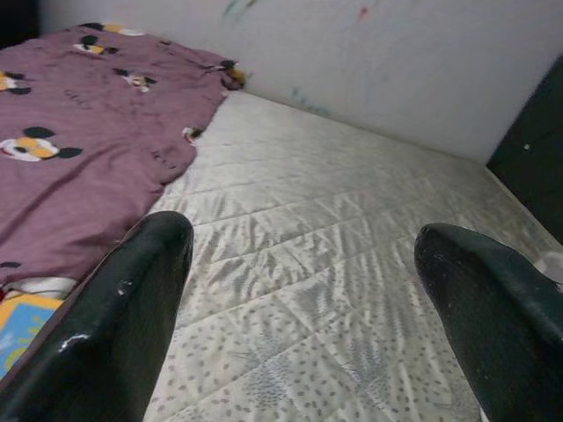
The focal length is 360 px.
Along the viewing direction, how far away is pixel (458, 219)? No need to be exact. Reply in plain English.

That's 40 in.

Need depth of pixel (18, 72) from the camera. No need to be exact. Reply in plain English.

36 in or so.

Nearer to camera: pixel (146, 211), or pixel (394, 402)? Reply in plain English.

Pixel (394, 402) sits closer.

